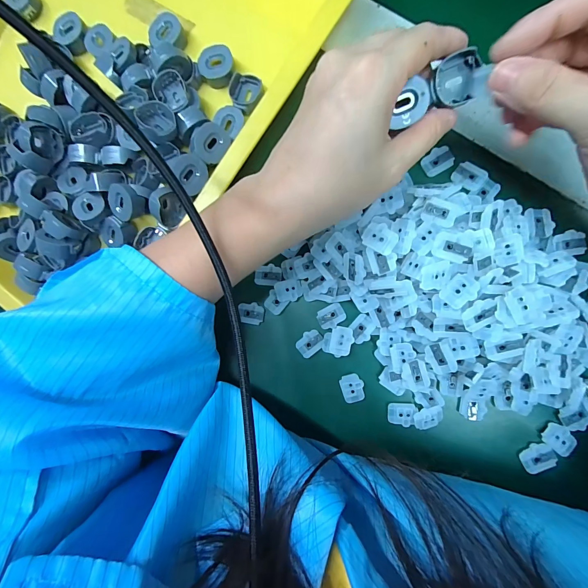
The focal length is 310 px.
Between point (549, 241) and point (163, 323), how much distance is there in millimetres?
264

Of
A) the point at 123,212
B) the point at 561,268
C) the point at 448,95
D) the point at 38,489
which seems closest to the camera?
the point at 38,489

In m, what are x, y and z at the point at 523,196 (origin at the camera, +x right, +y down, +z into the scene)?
(0.164, -0.070, 0.228)

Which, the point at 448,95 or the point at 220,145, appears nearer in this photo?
the point at 448,95

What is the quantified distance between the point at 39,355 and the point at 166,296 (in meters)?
0.077

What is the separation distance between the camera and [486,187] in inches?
9.05

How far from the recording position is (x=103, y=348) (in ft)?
0.573

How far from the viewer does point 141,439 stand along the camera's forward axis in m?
0.185

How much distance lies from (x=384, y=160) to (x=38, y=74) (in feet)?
0.940

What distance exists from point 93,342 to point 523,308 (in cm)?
25.1

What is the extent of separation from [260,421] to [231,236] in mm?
120

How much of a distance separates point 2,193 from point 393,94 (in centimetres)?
34.1

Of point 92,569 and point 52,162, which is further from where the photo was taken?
point 52,162

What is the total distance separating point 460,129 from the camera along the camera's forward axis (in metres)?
0.236

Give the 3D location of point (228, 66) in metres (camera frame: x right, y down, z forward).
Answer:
(-0.051, -0.178, 0.245)

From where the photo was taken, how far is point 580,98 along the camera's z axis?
13.6 cm

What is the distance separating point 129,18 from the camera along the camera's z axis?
0.266 metres

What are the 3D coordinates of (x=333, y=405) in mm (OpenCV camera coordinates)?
(31, 89, 246)

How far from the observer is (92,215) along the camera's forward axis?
0.243 metres

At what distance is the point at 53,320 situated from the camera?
0.542 feet

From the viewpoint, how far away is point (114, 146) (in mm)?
248

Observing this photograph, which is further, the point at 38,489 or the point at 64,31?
the point at 64,31

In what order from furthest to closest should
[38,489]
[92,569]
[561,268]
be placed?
1. [561,268]
2. [38,489]
3. [92,569]
